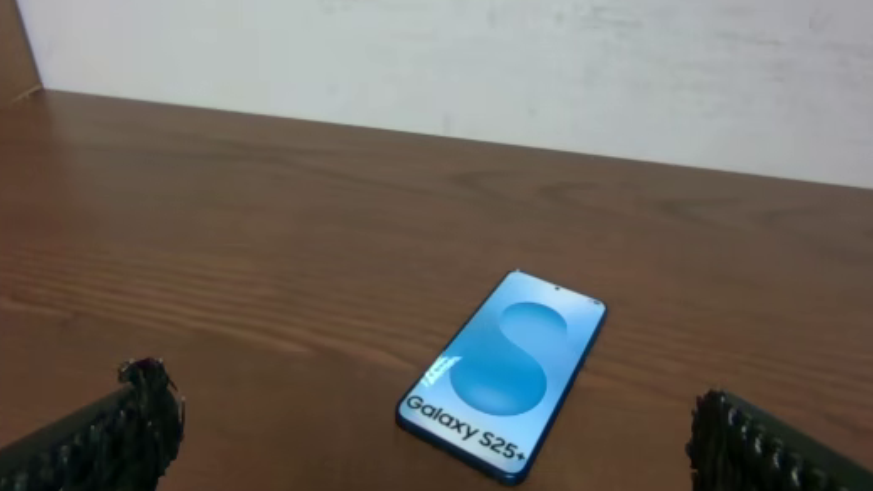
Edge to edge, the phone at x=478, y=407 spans 7.3 cm.
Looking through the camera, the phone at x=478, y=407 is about 29.1 cm away.
